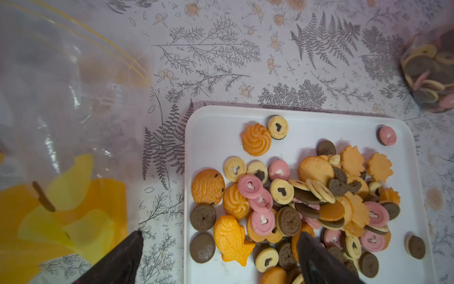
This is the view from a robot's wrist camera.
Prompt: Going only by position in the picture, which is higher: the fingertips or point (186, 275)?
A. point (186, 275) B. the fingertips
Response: B. the fingertips

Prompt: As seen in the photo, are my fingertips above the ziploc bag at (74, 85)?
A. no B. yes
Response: A. no

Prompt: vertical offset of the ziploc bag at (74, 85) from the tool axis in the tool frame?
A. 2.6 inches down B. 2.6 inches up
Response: B. 2.6 inches up

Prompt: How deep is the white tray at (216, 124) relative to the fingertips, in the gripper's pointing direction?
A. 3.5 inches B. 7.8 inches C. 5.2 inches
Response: C. 5.2 inches

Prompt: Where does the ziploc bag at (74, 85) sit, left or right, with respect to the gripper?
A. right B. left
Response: B. left

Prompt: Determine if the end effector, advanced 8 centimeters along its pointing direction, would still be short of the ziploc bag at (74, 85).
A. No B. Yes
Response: B. Yes

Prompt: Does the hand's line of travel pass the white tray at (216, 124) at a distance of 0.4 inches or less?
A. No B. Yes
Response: A. No

